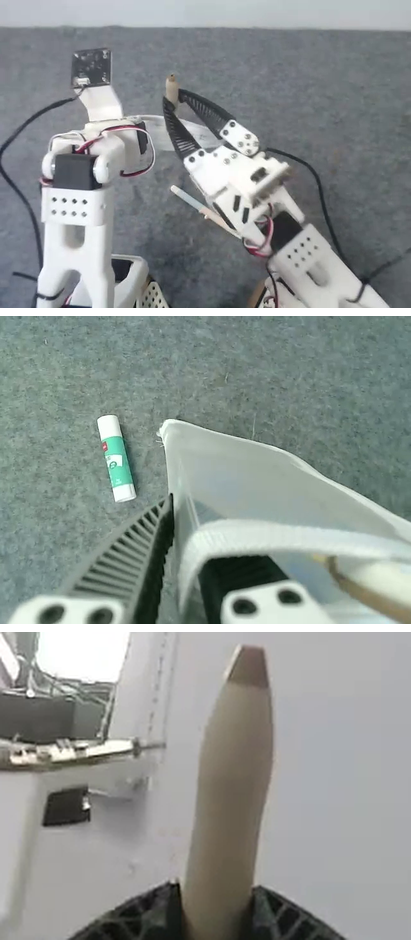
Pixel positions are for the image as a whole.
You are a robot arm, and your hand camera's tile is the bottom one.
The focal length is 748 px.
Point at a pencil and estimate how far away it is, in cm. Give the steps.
Position in the image: (229, 768)
Edges: (180, 893), (247, 903)
Apparent span = √((247 − 180)² + (903 − 893)²) = 68 px
Real span ≈ 1.1 cm
Depth = focal length × real span / apparent span = 748 × 1.1 / 68 = 12.1 cm
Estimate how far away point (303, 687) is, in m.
0.67
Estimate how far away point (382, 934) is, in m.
0.60
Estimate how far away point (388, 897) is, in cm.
60.0
